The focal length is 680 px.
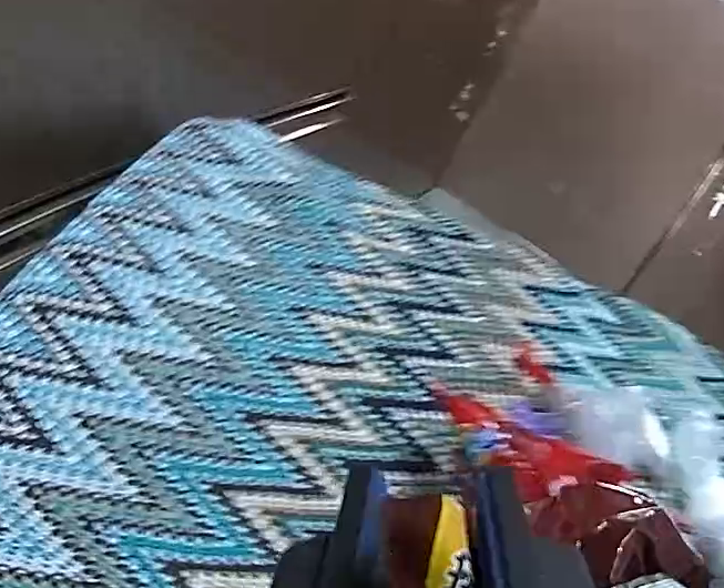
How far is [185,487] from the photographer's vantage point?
0.27 meters

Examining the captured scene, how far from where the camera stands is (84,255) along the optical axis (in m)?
0.34

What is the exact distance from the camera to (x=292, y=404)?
0.33 meters

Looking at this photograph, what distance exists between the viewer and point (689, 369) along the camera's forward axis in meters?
0.48

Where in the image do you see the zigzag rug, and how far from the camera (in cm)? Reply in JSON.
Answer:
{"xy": [88, 403], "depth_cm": 28.1}

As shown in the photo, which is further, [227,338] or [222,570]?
[227,338]

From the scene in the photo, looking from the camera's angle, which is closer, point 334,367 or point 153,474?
point 153,474

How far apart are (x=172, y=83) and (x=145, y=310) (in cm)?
21.7

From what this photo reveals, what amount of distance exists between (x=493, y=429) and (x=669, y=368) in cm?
25.6

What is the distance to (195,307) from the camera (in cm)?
35.0

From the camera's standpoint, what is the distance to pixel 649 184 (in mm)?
1191

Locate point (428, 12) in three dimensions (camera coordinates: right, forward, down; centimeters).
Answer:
(7.7, 79.6, -35.1)

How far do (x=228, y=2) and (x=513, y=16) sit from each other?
77.9 cm

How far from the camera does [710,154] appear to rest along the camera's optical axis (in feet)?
3.63

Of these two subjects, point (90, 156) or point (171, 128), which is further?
point (171, 128)

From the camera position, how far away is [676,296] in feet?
4.10

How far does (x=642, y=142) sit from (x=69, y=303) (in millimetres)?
1111

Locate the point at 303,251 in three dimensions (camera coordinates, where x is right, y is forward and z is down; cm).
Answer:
(-3.6, 41.8, -2.6)
